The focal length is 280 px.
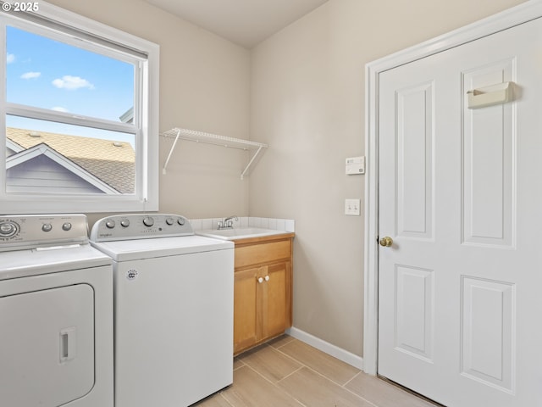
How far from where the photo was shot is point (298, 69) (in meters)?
2.42

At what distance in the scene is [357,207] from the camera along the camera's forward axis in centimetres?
199

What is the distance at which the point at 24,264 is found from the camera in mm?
1190

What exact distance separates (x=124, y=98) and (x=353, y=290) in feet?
7.36

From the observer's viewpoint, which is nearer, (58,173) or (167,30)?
(58,173)

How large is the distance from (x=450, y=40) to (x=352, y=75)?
623 mm

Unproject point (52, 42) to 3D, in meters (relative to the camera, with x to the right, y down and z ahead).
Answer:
(-1.45, -1.07, 1.89)

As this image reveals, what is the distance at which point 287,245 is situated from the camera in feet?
7.96

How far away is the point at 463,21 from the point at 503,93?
0.48 m

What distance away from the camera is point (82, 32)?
1907 mm

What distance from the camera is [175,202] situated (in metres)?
2.39

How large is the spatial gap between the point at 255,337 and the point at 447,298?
1330 mm

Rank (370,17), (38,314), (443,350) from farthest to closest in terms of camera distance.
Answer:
(370,17)
(443,350)
(38,314)

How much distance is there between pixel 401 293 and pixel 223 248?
1152 millimetres

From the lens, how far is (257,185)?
283cm

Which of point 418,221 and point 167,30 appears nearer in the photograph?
point 418,221

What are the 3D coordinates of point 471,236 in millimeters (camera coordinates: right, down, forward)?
(1069, 179, 1517)

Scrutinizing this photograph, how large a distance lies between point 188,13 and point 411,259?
2.51m

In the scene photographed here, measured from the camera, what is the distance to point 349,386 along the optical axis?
1784mm

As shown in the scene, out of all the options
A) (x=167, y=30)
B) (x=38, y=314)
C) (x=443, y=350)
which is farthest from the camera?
(x=167, y=30)

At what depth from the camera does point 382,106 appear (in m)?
1.87

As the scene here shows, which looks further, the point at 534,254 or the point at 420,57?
the point at 420,57

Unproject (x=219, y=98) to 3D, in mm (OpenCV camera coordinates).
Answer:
(-484, -988, 2684)
